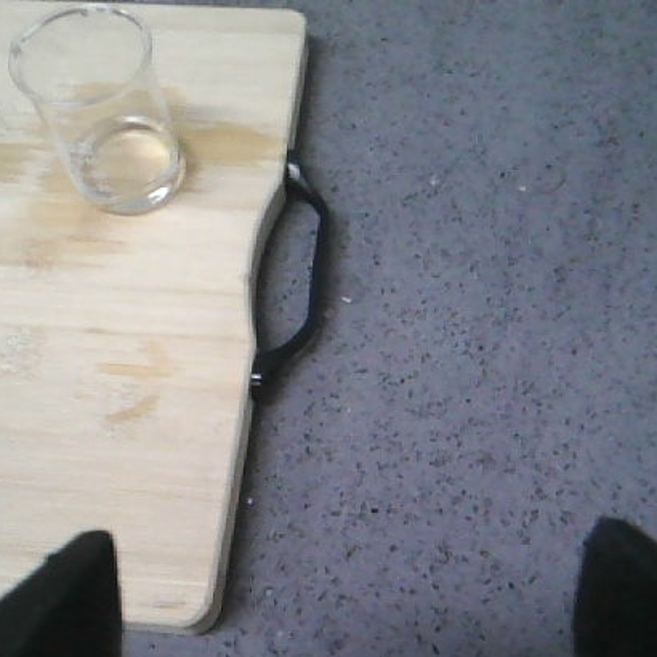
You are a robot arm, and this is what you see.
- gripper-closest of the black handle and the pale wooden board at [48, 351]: black handle
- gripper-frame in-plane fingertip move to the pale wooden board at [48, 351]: left by 0.110 m, then down by 0.023 m
